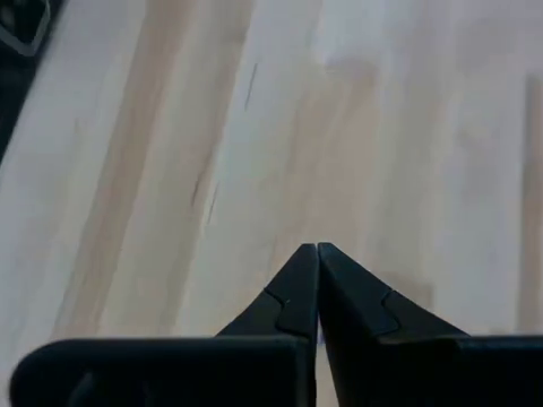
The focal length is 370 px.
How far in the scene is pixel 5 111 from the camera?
25.2 cm

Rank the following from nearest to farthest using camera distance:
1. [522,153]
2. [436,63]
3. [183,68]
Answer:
[522,153] → [436,63] → [183,68]

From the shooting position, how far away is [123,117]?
0.241 m

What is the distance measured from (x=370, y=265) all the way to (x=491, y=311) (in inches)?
2.58

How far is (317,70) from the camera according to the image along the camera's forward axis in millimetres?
233

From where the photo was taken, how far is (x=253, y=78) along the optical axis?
0.237m

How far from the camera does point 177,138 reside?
9.14 inches

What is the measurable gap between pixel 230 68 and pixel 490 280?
19.9cm

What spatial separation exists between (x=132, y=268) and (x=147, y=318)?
2.9 cm

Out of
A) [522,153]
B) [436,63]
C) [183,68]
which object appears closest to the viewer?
[522,153]

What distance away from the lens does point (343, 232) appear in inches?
8.08

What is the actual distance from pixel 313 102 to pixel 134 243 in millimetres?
137

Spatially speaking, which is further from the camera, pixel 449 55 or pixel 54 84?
pixel 54 84

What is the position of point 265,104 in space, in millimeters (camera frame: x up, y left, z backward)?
(62, 4, -231)

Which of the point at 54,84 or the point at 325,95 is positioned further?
the point at 54,84

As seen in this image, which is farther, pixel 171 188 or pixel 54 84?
pixel 54 84

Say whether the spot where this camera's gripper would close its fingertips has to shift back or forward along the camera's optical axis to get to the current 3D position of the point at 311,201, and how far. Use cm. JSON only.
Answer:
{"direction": "forward", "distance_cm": 10.3}

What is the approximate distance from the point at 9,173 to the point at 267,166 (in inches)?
6.52

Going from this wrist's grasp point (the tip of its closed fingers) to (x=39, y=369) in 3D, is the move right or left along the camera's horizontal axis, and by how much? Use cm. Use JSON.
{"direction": "left", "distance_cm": 3.6}

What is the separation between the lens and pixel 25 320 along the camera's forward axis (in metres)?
0.214

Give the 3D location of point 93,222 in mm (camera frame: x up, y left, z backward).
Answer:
(-11, 106, -225)

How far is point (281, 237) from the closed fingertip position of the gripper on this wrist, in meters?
0.101

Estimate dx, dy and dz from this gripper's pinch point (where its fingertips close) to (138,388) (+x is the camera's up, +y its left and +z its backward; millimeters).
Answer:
(1, 28, 73)

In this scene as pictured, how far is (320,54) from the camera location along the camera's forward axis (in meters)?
0.235

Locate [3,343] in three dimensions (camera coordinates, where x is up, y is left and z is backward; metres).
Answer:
(-0.079, 0.150, -0.212)

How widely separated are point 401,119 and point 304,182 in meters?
0.070

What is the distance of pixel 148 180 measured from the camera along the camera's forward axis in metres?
0.227
